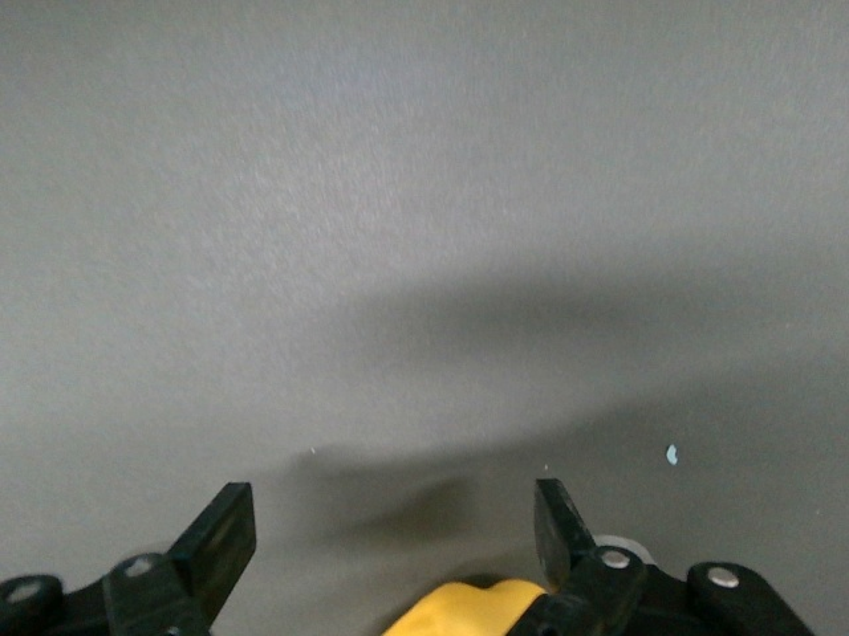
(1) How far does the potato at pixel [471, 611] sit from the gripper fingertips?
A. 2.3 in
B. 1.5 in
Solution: B.
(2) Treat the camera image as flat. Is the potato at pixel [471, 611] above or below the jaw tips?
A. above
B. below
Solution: B.
